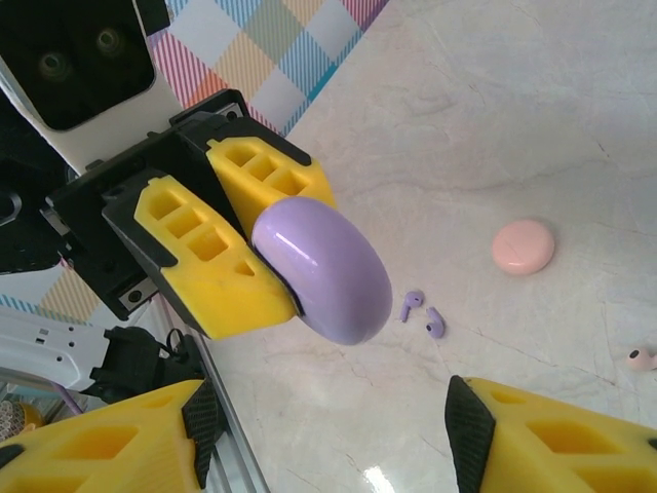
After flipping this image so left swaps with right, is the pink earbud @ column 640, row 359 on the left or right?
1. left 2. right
1.
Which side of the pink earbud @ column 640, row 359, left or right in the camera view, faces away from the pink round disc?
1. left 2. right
2.
